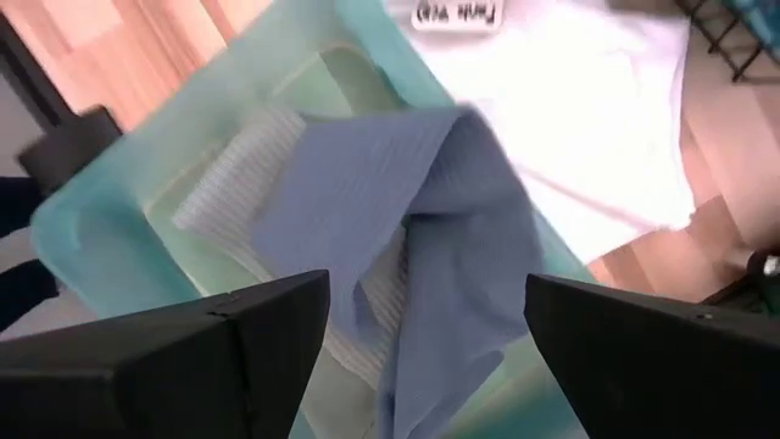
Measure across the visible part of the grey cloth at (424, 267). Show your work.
Physical size: about 15.7 cm
Edges: (328, 123), (492, 370)
Size in the image = sqrt((492 - 328)^2 + (370 - 123)^2) = 296 px
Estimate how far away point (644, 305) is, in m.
0.068
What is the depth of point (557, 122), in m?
0.228
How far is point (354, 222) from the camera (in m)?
0.186
